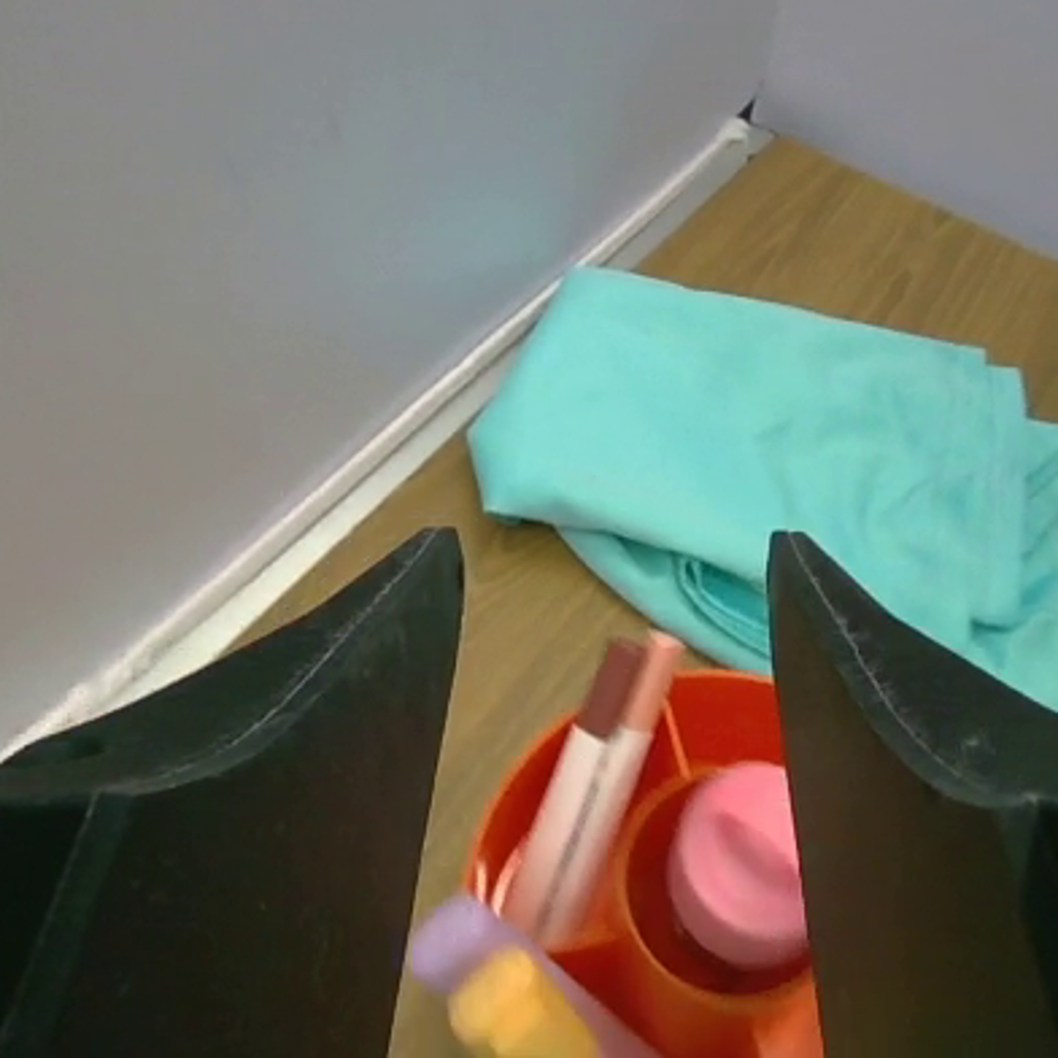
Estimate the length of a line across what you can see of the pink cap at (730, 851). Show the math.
Real size ≈ 4.8 cm
Edges: (721, 774), (745, 967)
Size in pixels = sqrt((745 - 721)^2 + (967 - 774)^2) = 194 px
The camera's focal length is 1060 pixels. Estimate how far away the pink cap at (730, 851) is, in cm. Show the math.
Depth = focal length * real size / size in pixels = 1060 * 4.8 / 194 = 26.2 cm
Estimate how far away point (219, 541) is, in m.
0.465
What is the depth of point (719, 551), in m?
0.456
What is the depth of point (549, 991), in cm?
25.5
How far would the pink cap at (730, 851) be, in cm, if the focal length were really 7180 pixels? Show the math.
Depth = focal length * real size / size in pixels = 7180 * 4.8 / 194 = 177.6 cm
